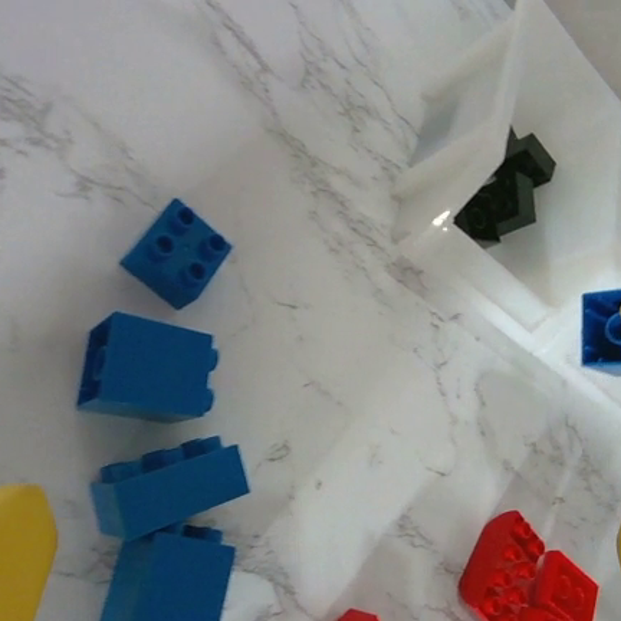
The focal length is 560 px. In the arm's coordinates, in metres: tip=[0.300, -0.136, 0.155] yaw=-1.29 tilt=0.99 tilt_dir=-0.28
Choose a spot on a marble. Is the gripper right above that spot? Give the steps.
Marble: at (39, 128)
Spot straight below the gripper: (113, 504)
Gap right in the picture: about -0.036 m
Gap up in the picture: about 0.142 m
Picture right, in the arm's axes = (cos(yaw), sin(yaw)) = (cos(-1.29), sin(-1.29)) = (0.277, -0.961)
Picture up, in the arm's axes = (-sin(yaw), cos(yaw)) = (0.961, 0.277)
Move = gap right * picture right + gap up * picture up = -0.036 * (0.277, -0.961) + 0.142 * (0.961, 0.277) = (0.126, 0.074) m
Target = tip + move = (0.300, -0.136) + (0.126, 0.074) = (0.426, -0.062) m
Distance to move = sqrt(0.126^2 + 0.074^2) = 0.146 m
Lined up (within 0.02 m)? 0.146 >= 0.02, so no
